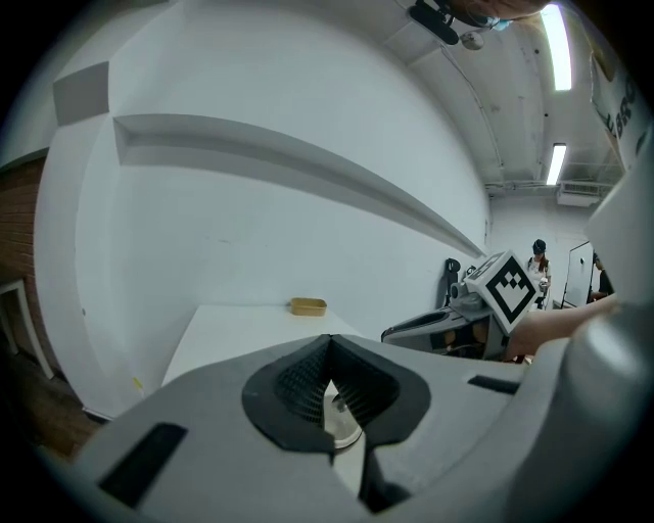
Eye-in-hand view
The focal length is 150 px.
### Estimate how far the spot at pixel (x=229, y=344) lies from the spot at pixel (x=382, y=238) in the physical scene. Report lengths in centimeters. No need to be exact. Don't use digits.
One hundred three centimetres.

### Estimate how far the spot at pixel (x=405, y=336) lies from the spot at pixel (x=295, y=126) in the physical scene. Report lengths in centimeters. No need to be exact. Don't use digits.
Seventy-eight centimetres.

### Estimate how far the spot at pixel (x=266, y=290) lies from the spot at pixel (x=337, y=216) in the physical scene. Report lengths in centimeters. No need to be exact. Don't use digits.
Fifty-five centimetres.

